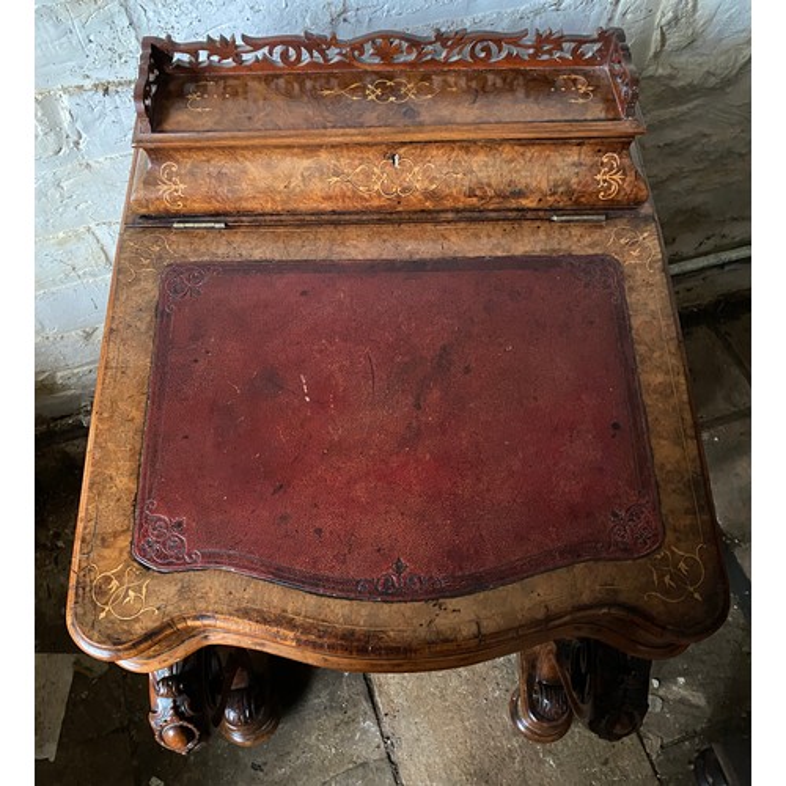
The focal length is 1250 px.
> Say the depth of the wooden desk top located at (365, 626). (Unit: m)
About 1.064m.
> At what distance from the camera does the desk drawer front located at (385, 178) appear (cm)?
About 120.2cm.
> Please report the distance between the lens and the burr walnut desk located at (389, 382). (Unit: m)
I'd estimate 1.156m.
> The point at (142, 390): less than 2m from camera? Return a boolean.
True
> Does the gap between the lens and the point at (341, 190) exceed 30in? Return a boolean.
True
